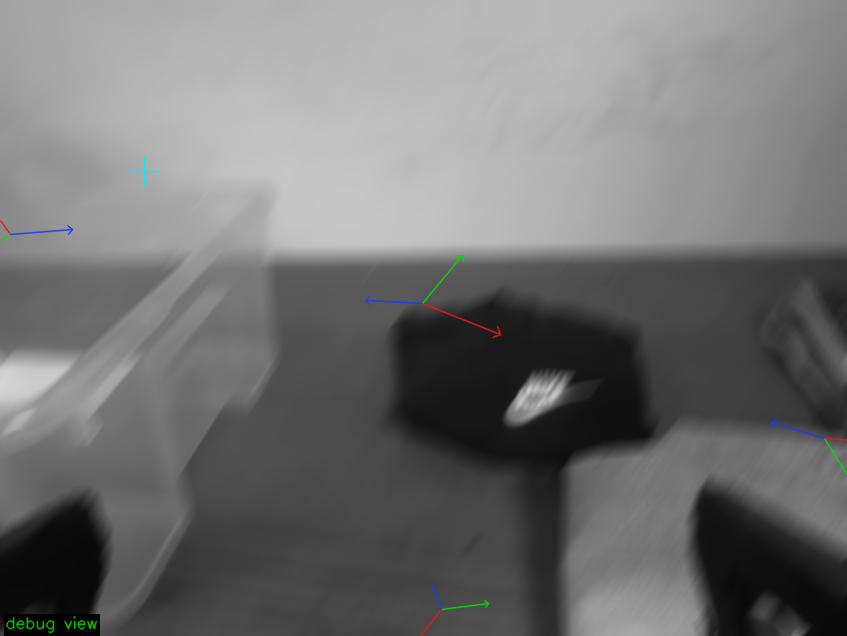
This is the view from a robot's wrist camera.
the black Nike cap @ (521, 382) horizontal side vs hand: right
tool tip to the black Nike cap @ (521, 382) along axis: 23.6 centimetres
